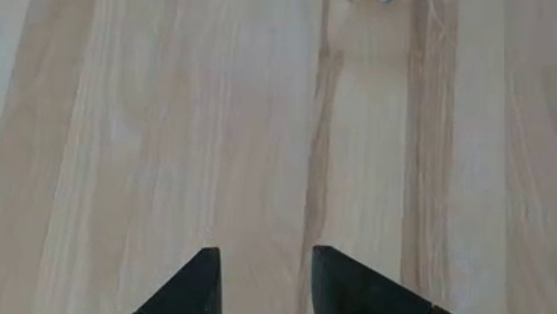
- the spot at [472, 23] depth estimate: 28 cm
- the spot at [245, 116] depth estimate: 27 cm
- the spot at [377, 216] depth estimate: 25 cm
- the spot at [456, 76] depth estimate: 27 cm
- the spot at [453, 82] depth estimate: 27 cm
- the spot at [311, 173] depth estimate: 26 cm
